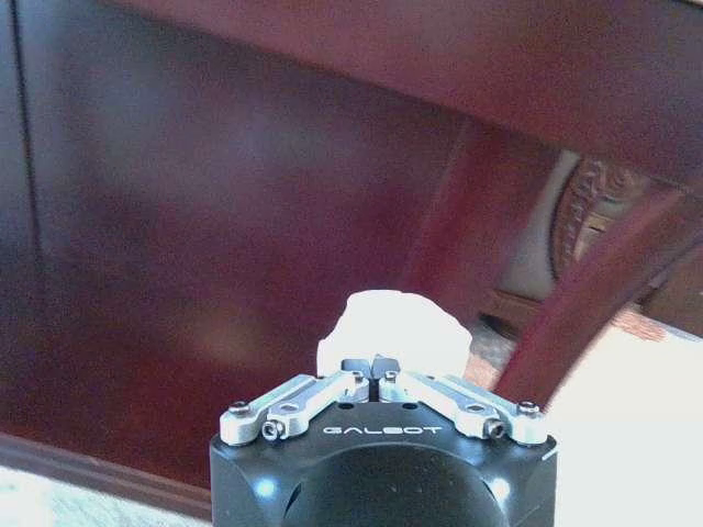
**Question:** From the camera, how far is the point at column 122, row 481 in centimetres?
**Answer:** 56.3

